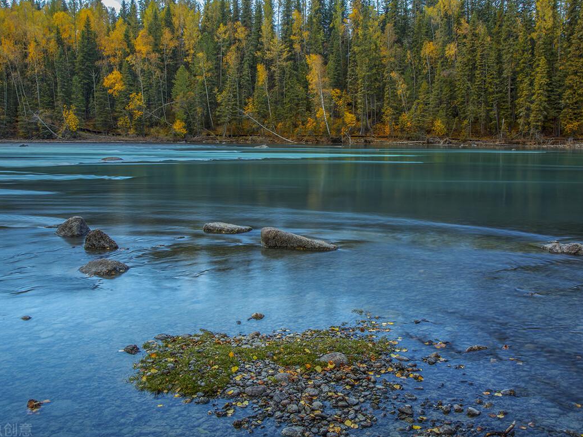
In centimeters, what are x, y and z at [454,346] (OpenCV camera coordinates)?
(210, 164, 651)

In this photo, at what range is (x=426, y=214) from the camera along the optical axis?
1768 cm

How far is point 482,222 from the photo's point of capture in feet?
52.5

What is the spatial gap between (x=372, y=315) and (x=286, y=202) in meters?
13.1

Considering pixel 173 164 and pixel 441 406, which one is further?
pixel 173 164

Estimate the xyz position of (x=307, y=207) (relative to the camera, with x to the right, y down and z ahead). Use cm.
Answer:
(60, -41, 1919)

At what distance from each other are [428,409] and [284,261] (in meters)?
6.44

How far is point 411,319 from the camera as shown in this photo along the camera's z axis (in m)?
7.49

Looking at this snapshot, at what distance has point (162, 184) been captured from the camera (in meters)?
26.9

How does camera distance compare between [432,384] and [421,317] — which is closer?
[432,384]

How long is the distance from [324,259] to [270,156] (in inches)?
1608

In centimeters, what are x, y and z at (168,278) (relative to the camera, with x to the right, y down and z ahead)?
(-232, 113, 978)

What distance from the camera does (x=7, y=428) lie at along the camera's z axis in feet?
15.7

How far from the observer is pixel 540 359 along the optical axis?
6.13m

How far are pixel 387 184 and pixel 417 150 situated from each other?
46.1m

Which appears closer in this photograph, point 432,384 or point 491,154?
point 432,384

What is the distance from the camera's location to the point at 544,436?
14.9 ft

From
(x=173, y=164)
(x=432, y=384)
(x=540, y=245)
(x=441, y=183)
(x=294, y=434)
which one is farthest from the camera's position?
(x=173, y=164)

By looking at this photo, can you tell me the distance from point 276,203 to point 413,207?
17.5ft

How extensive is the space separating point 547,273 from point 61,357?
874 centimetres

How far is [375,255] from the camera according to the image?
11.8 m

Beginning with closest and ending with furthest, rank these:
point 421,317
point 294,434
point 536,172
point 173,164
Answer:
point 294,434 → point 421,317 → point 536,172 → point 173,164

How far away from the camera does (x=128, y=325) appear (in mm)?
7302
